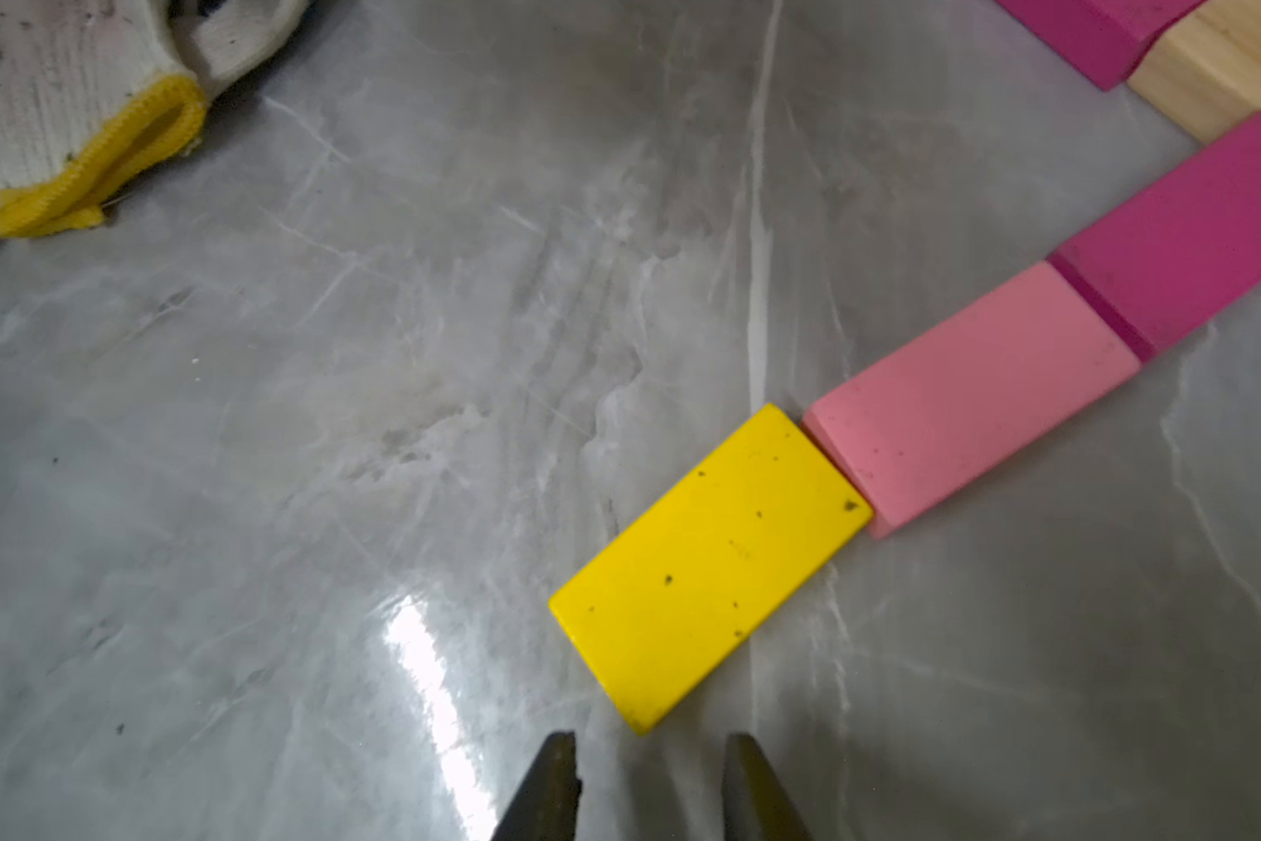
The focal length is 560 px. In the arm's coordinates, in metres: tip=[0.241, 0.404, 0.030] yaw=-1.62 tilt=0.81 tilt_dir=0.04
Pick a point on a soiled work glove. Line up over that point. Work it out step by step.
Soiled work glove: at (32, 80)
Where the gripper would land: (664, 748)
Gap right in the picture ≈ -0.188 m
Gap up in the picture ≈ 0.168 m
Picture right, in the arm's axes = (cos(yaw), sin(yaw)) = (cos(-1.62), sin(-1.62)) = (-0.049, -0.999)
Picture up, in the arm's axes = (-sin(yaw), cos(yaw)) = (0.999, -0.049)
Move = gap right × picture right + gap up × picture up = -0.188 × (-0.049, -0.999) + 0.168 × (0.999, -0.049) = (0.177, 0.180) m
Target = tip + move = (0.241, 0.404) + (0.177, 0.180) = (0.418, 0.584) m
Length of the move = √(0.177² + 0.180²) = 0.252 m
Lined up to begin with (within 0.02 m)? 0.252 ≥ 0.02, so no
